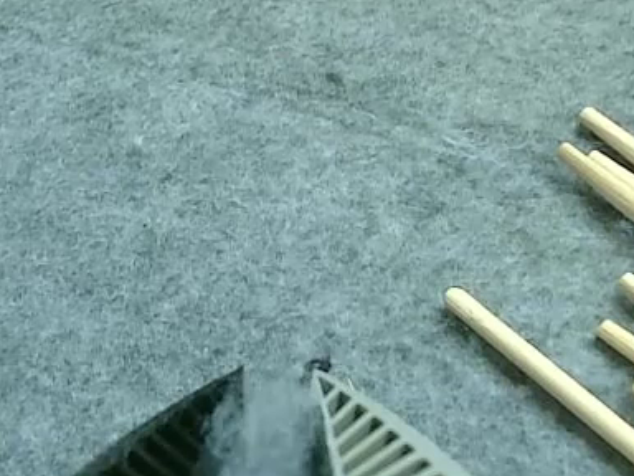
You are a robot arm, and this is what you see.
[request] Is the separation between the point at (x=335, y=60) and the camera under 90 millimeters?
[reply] no
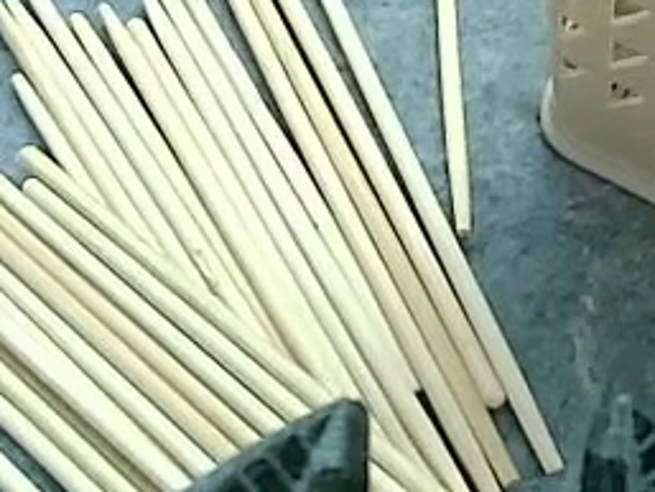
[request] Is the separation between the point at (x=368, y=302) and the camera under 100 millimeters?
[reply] no
